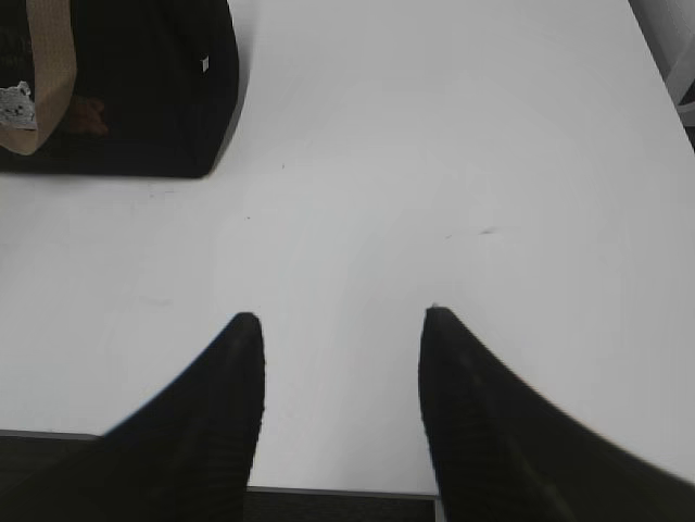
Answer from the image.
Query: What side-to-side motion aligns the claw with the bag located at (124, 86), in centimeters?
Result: 14.4 centimeters left
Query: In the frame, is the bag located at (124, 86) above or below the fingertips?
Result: above
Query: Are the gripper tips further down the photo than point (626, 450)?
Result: no
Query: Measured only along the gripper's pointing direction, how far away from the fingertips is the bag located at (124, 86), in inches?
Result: about 11.0 inches
